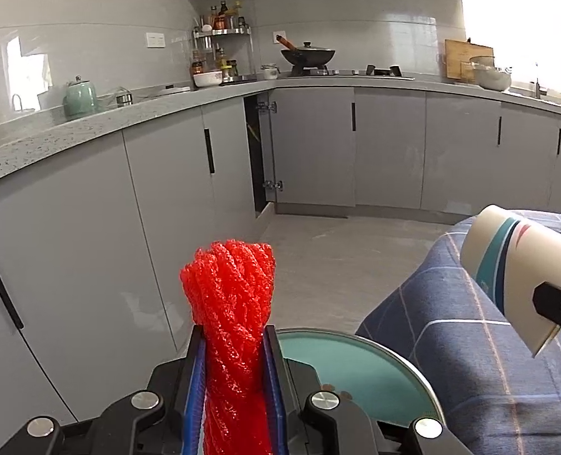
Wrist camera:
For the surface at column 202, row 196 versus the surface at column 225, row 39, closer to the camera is the surface at column 202, row 196.
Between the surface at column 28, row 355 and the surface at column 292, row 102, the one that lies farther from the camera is the surface at column 292, row 102.
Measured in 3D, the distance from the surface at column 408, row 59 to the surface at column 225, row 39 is 123.6 centimeters.
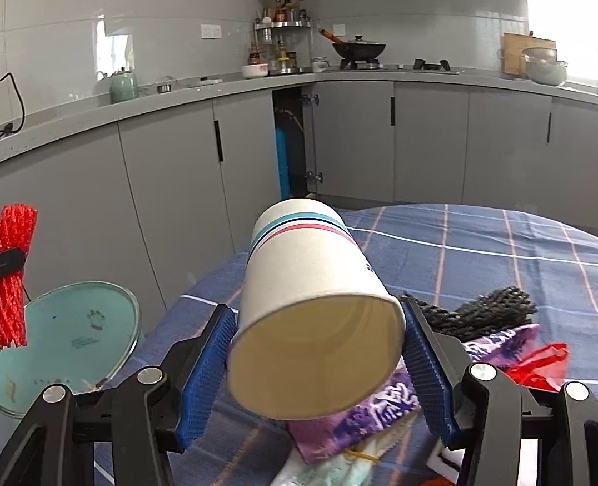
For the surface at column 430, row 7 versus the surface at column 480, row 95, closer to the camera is the surface at column 480, row 95.
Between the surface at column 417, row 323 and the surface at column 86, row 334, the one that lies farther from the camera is the surface at column 86, row 334.
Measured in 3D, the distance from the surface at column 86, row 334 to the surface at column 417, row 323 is 46.0 centimeters.
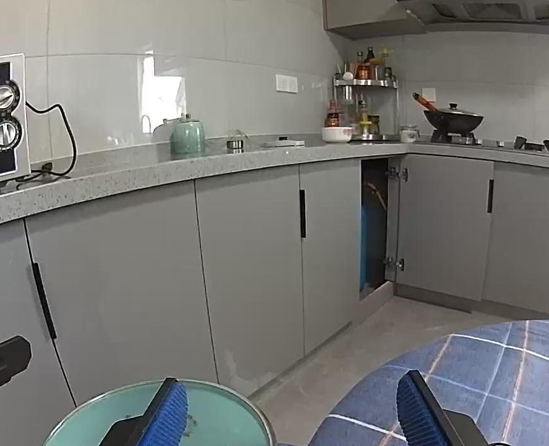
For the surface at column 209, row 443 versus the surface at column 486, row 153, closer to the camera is the surface at column 209, row 443.
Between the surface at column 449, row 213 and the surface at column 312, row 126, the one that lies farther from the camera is the surface at column 312, row 126.
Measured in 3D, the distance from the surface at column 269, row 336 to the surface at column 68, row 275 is 66.7 centimeters.
